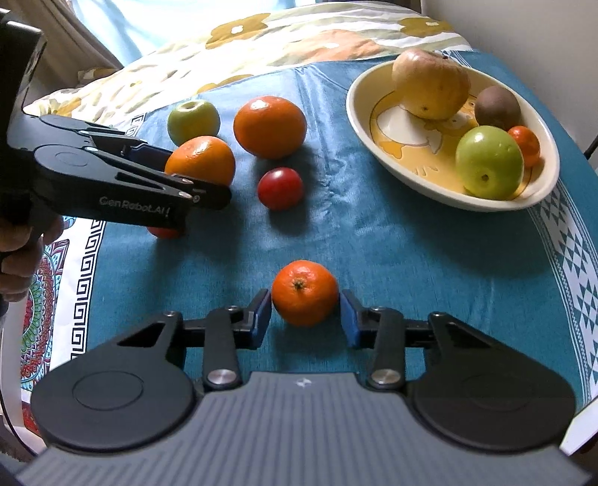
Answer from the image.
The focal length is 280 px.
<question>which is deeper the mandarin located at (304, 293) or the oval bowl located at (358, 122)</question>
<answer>the oval bowl</answer>
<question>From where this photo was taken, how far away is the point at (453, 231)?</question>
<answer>roughly 177 mm</answer>
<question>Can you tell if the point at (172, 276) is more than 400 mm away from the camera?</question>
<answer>no</answer>
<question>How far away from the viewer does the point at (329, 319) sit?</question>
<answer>roughly 162 mm</answer>
